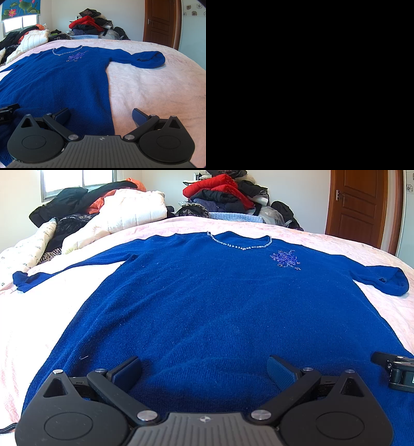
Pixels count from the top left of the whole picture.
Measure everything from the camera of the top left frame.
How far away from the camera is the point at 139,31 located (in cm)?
188.5

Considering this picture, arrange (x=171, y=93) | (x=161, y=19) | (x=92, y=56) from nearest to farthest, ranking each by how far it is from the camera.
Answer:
(x=171, y=93), (x=92, y=56), (x=161, y=19)

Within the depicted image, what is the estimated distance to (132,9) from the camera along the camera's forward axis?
1.616 meters

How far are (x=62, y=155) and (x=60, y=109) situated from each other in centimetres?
11.3

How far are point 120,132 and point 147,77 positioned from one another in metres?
0.170

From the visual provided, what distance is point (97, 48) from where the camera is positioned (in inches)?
16.62

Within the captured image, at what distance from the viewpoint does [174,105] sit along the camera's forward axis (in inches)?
5.68

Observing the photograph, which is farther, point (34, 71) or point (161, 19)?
point (161, 19)

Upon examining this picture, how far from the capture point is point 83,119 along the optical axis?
0.128 m

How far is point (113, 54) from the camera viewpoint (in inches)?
13.41

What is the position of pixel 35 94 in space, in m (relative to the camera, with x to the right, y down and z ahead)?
(-0.137, 0.017, 0.164)

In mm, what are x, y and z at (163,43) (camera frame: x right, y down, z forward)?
(1508, -1053, 1832)

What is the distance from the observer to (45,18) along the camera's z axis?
185.7 cm

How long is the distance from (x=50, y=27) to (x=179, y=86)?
3187mm

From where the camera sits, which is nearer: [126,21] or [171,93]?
[171,93]

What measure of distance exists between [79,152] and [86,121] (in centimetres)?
8.4

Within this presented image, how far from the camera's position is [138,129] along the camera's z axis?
2.56 inches
